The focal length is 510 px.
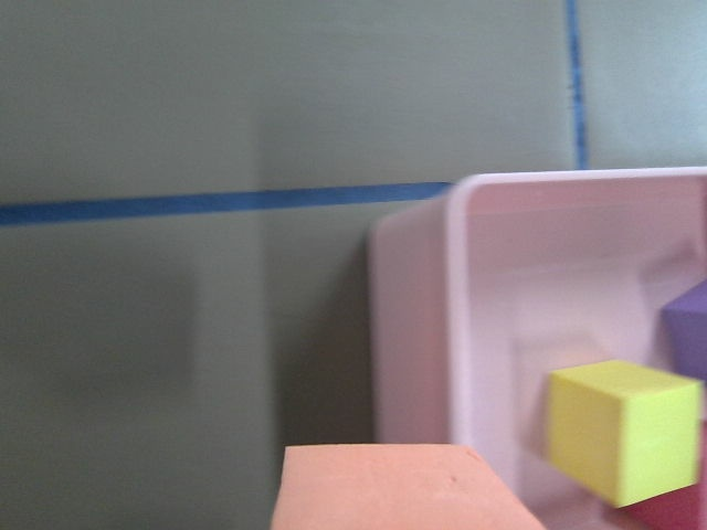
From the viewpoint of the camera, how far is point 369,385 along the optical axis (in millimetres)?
296

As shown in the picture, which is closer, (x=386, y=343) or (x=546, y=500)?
(x=386, y=343)

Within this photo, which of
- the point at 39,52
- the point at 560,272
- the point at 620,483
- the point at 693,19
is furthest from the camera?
the point at 693,19

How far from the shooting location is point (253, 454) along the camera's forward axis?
274 mm

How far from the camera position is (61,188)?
0.788ft

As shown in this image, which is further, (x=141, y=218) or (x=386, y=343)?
(x=386, y=343)

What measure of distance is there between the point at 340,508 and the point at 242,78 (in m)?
0.225

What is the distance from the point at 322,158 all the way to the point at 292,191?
0.026 metres

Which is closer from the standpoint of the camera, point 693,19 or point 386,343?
point 386,343

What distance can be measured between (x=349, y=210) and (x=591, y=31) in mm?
221

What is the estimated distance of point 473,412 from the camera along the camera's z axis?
32.2 cm

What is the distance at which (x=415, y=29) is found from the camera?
12.03 inches

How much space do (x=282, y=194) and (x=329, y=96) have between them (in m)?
0.062

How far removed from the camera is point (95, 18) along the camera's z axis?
0.244m

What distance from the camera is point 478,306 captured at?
1.053 ft

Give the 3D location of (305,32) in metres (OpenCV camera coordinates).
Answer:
(-0.027, -0.129, 0.281)

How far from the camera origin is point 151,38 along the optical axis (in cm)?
25.3

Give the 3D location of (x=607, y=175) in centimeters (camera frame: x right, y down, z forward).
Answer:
(11.0, -4.1, 22.4)

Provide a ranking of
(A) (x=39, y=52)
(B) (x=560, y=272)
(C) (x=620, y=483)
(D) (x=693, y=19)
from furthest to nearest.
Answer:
(D) (x=693, y=19) → (B) (x=560, y=272) → (C) (x=620, y=483) → (A) (x=39, y=52)

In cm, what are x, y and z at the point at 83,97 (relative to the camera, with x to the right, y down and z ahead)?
(-12.8, -8.1, 24.3)

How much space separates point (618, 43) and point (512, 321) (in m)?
0.214

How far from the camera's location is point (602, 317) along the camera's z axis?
1.176ft

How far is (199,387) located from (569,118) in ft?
0.950
